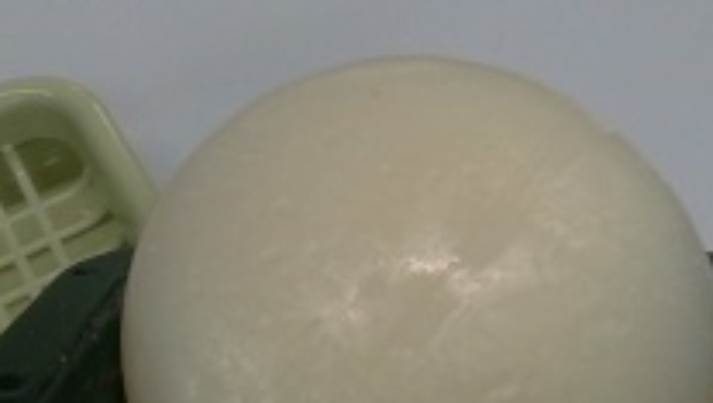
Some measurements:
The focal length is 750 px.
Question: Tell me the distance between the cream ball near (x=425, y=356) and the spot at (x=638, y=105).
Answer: That's roughly 19 cm.

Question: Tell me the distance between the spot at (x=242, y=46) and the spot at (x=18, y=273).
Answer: That's roughly 10 cm.

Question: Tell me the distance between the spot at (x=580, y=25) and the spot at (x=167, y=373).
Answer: That's roughly 21 cm.

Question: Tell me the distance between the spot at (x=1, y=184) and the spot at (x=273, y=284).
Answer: That's roughly 14 cm.

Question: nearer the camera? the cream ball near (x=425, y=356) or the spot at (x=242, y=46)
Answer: Closer: the cream ball near (x=425, y=356)

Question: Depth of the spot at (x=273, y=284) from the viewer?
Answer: Estimated at 7 cm.

